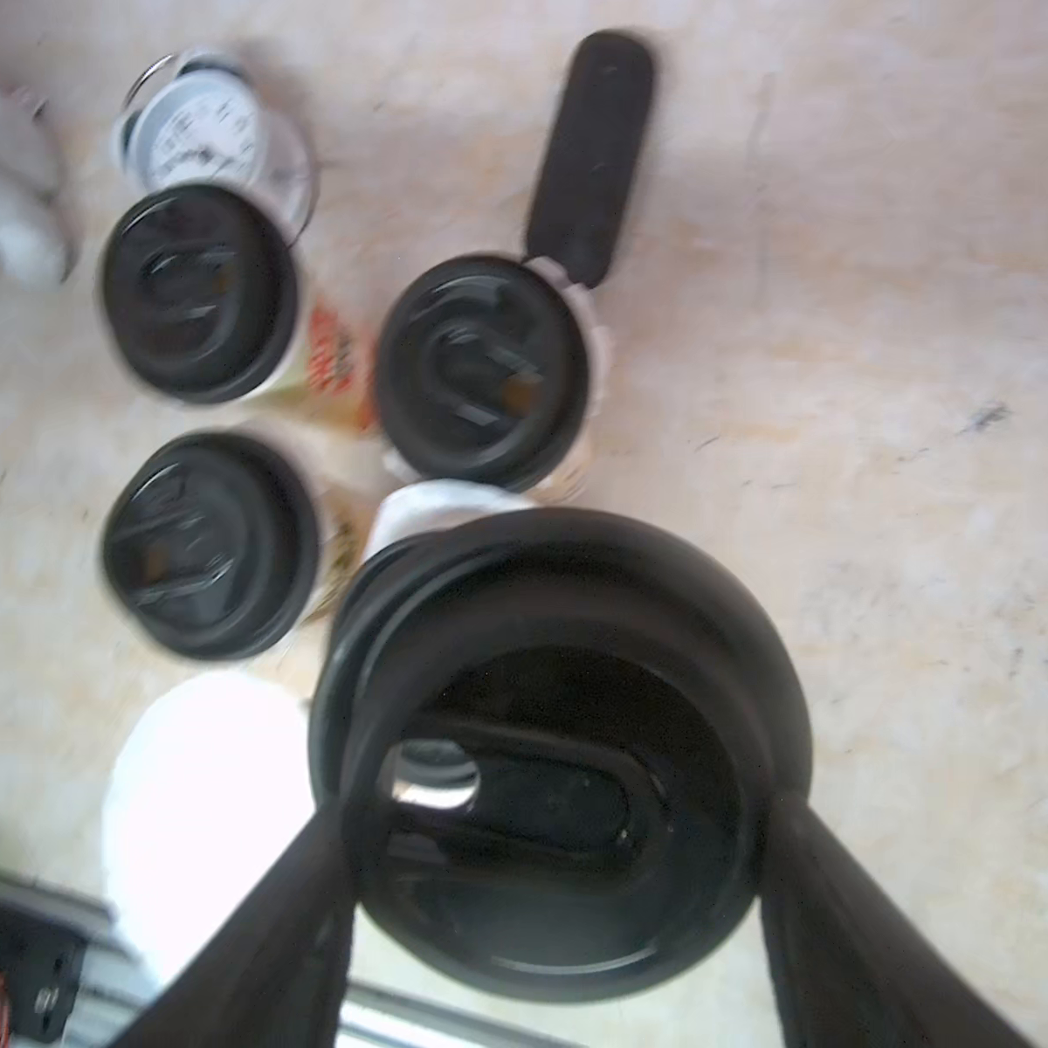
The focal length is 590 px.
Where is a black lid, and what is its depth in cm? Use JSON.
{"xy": [195, 267], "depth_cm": 24.5}
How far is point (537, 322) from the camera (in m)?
0.21
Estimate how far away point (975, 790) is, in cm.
34.6
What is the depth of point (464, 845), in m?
0.10
